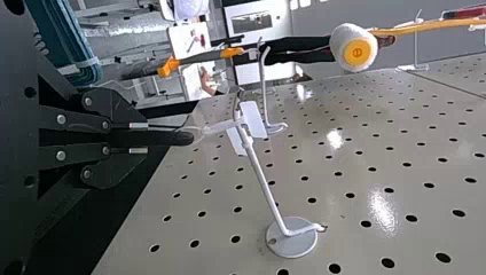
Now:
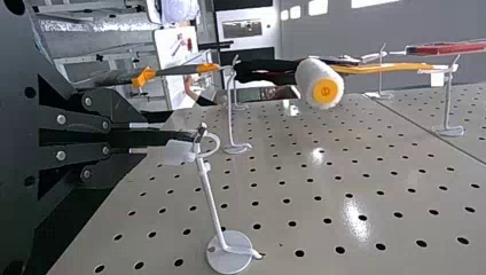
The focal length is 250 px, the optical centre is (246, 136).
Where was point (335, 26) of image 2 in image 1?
[348, 10]
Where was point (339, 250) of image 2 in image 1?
[410, 218]
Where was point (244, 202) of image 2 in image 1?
[293, 177]
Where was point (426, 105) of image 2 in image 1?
[472, 72]
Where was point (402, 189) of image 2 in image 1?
[468, 155]
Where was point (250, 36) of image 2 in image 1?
[260, 29]
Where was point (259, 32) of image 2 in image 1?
[269, 24]
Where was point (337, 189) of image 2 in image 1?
[392, 159]
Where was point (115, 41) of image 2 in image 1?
[130, 44]
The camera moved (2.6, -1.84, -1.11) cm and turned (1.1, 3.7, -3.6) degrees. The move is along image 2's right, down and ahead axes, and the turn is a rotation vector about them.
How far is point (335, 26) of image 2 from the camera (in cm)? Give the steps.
Same point in image 1: (348, 10)
Lens distortion: small
With the camera's turn undone = (348, 10) rotated by (-1.1, -3.7, 3.6) degrees = (336, 25)
Shift in x = 336 − 335 = 1 px, too small to triangulate
Estimated depth ≈ 393.9 cm
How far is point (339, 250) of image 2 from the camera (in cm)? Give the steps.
Same point in image 1: (410, 218)
Lens distortion: small
With the camera's turn undone = (410, 218) rotated by (-1.1, -3.7, 3.6) degrees = (383, 229)
Shift in x = 383 − 339 = 44 px
Pixels from centre = 383 − 246 = 137 px
Depth = (focal length × move right − pixels from centre × move ahead) / shift = (250 × 2.6 − 137 × (-1.11)) / 44 = (650 − (-152.07)) / 44 = 802.07 / 44 = 18.2 cm
